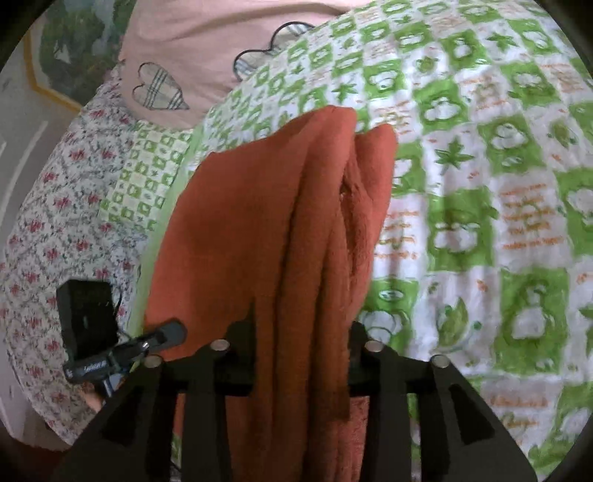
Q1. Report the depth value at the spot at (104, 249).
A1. That's 20.4 inches.

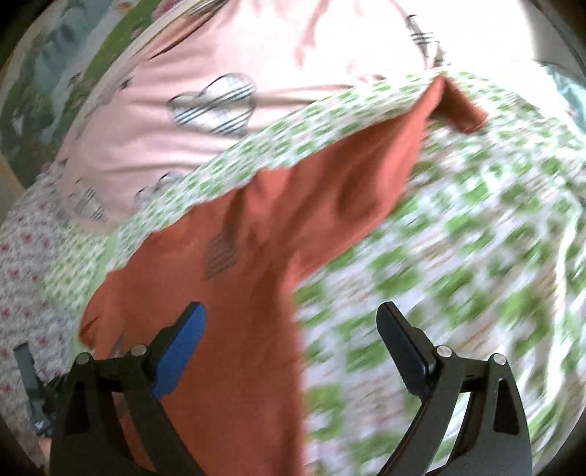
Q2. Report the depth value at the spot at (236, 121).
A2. That's 18.3 inches.

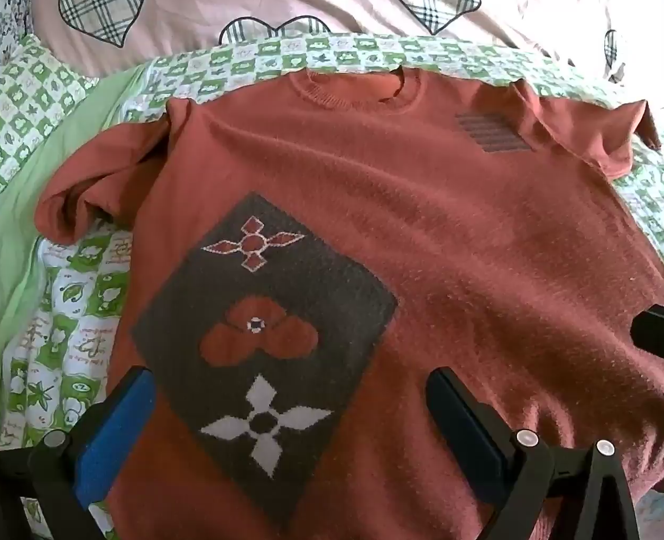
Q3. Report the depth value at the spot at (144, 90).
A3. That's 16.4 inches.

